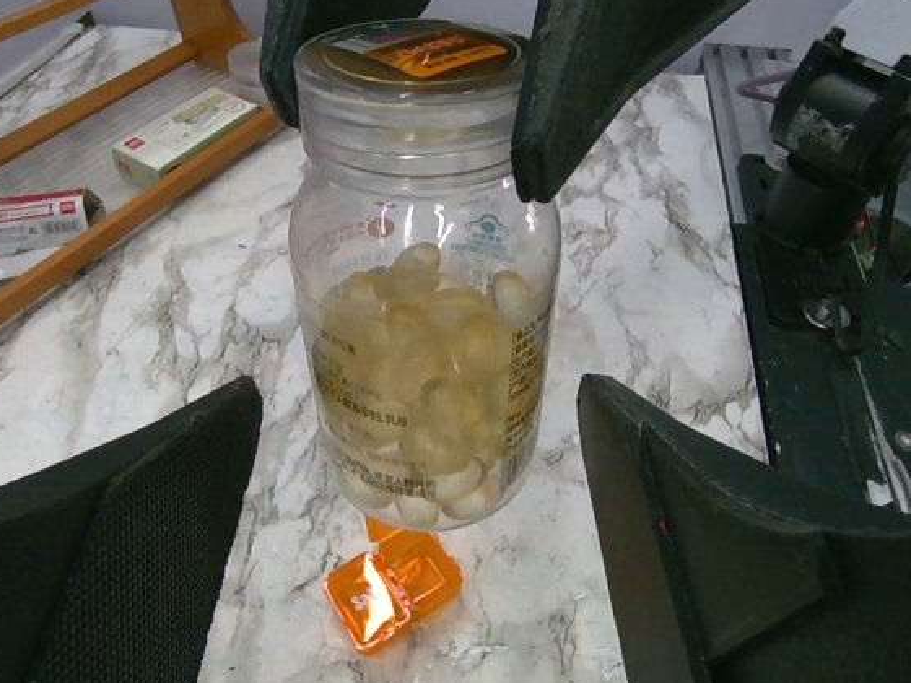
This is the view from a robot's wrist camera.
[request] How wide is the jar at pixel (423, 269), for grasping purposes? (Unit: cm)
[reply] 4.5 cm
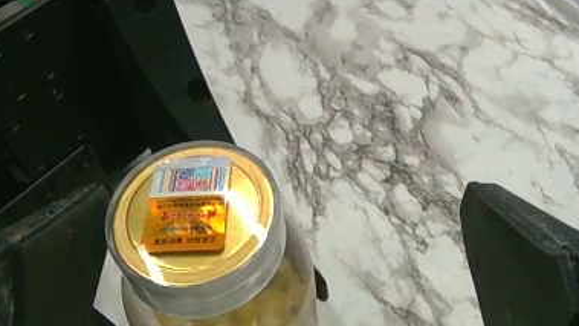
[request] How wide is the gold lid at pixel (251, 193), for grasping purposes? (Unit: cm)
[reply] 3.8 cm
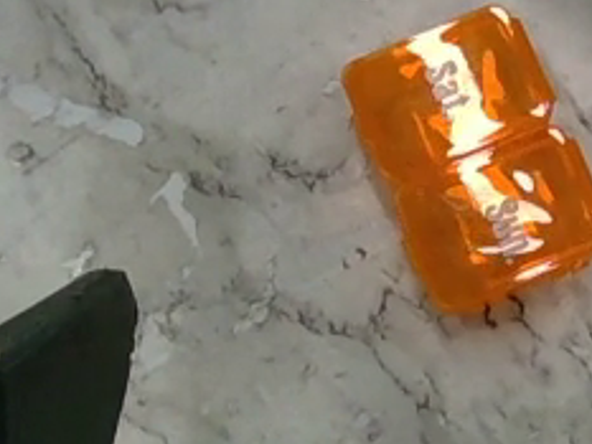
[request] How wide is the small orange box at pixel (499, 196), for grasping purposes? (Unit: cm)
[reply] 3.5 cm
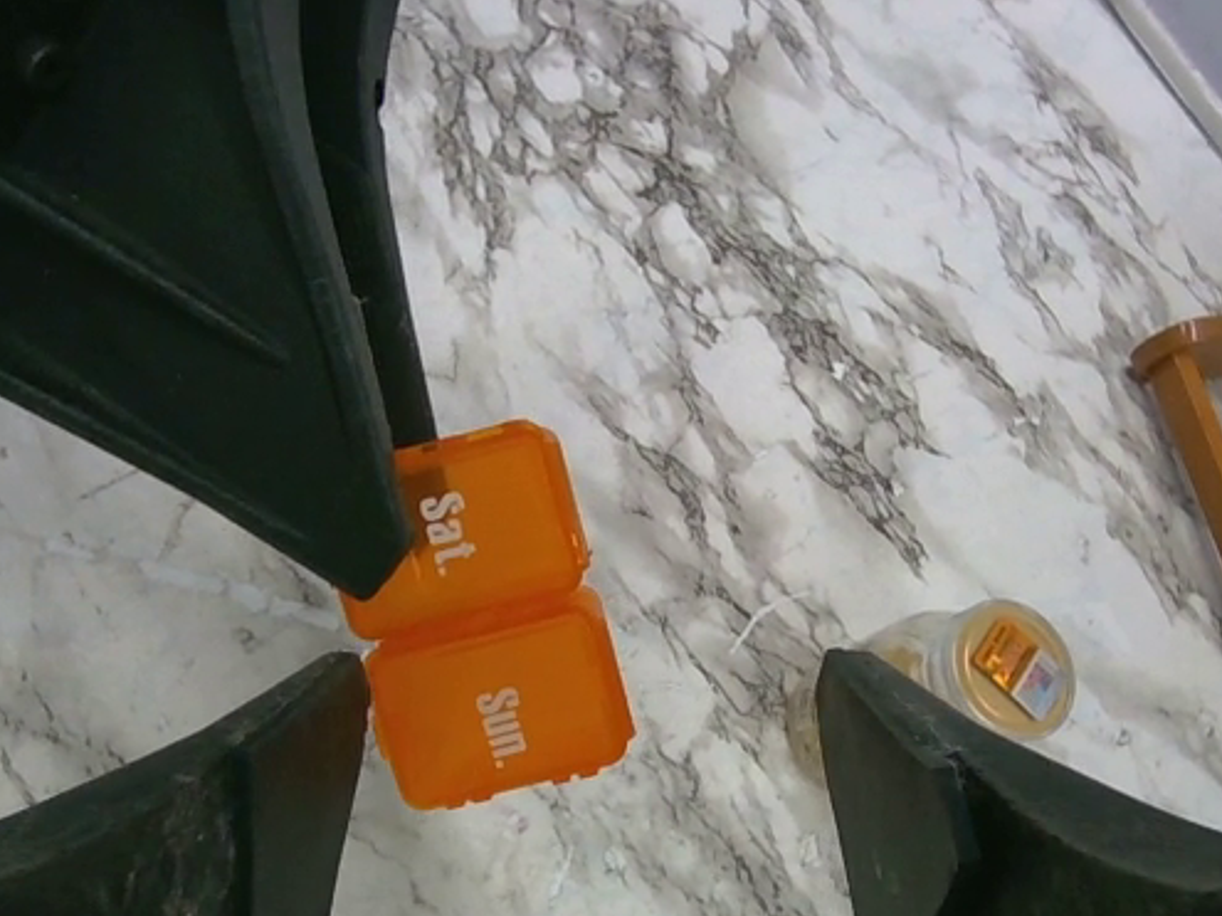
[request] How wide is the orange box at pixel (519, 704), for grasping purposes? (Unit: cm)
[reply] 2.5 cm
